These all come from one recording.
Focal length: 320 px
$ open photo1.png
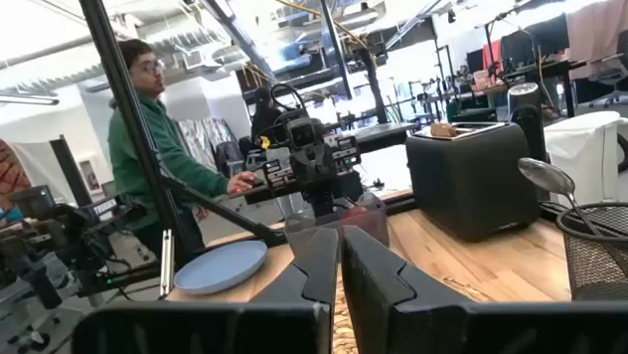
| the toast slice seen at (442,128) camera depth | 590 millimeters |
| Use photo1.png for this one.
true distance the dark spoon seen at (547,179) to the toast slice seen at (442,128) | 226 millimeters |
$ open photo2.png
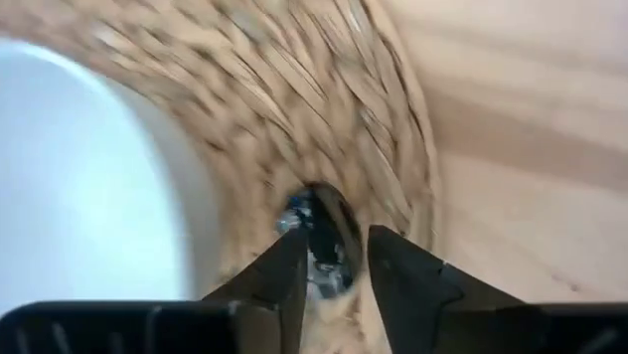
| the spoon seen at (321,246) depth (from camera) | 154 millimeters |
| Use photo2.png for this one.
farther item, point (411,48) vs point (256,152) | point (256,152) |
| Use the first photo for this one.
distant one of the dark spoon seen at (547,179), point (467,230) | point (467,230) |
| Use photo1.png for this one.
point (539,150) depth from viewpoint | 1583 millimeters |
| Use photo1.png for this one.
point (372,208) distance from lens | 637 millimeters |
